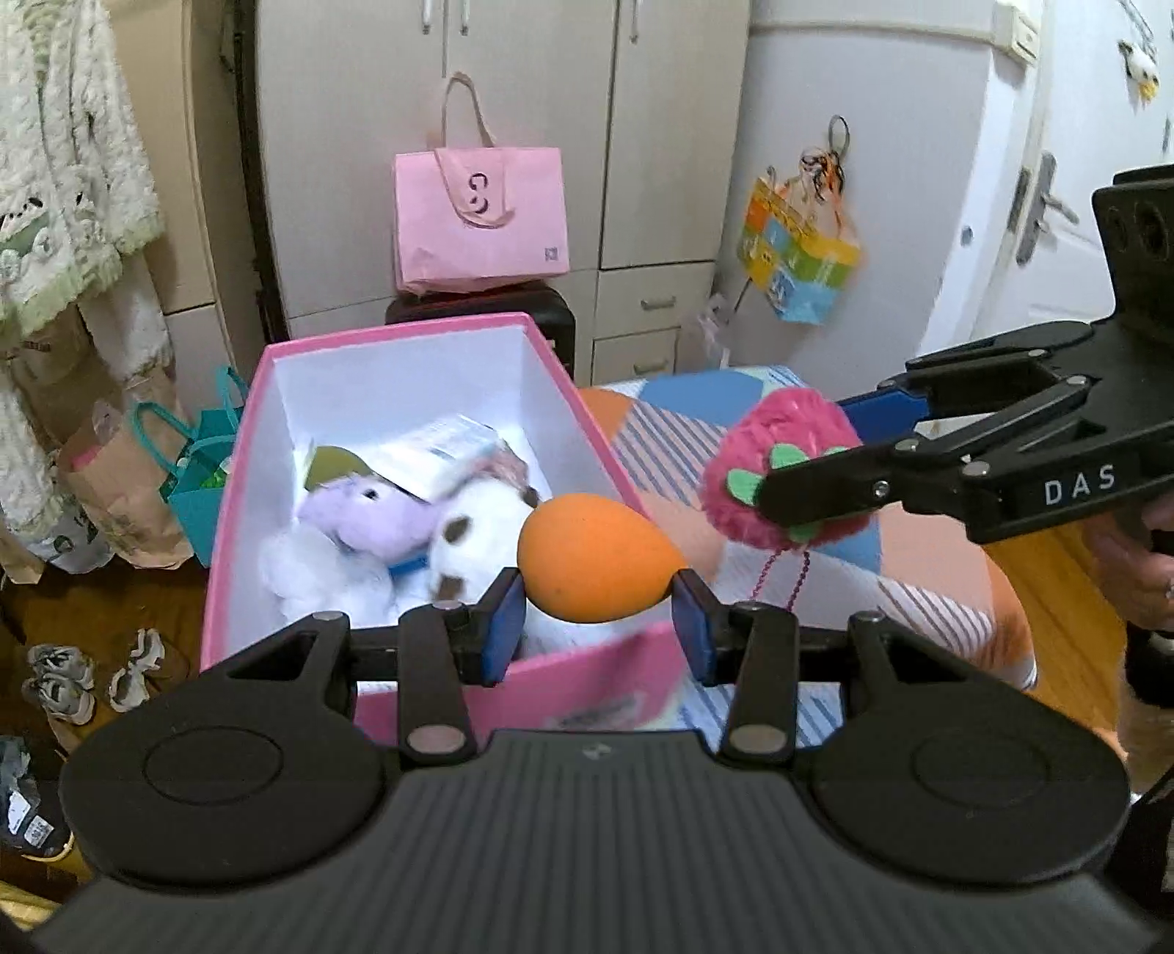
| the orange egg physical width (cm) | 4.5 |
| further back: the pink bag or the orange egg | pink bag |
